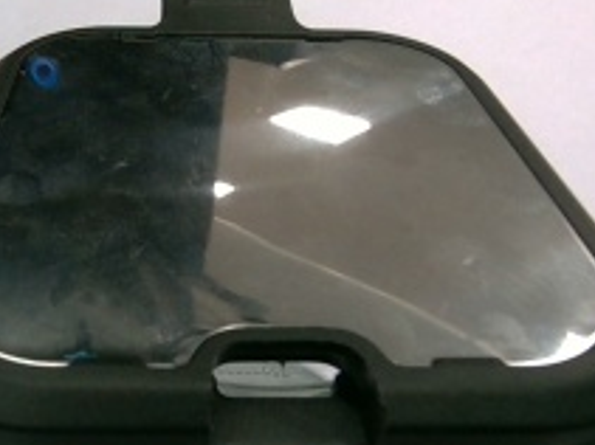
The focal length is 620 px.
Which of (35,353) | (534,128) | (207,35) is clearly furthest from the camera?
(534,128)

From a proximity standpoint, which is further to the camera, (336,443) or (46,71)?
(46,71)

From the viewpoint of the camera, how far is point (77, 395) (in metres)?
0.06

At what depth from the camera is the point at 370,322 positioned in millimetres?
66

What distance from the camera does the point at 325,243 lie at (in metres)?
0.07

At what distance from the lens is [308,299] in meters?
0.07

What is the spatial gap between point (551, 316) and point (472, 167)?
0.02m

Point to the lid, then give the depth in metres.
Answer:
(274, 209), 0.076 metres

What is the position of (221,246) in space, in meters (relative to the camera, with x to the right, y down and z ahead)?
(-0.009, 0.003, 0.070)

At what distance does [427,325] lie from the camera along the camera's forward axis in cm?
6.7

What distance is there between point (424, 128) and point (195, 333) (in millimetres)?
49

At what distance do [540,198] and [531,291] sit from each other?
0.02 meters

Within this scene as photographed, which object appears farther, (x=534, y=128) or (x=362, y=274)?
(x=534, y=128)

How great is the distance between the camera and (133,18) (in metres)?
0.27

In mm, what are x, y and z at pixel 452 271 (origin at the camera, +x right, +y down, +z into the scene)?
(17, 6, 73)

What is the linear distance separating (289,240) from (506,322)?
0.02 metres

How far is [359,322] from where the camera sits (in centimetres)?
6.5

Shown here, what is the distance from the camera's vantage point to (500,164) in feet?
0.29
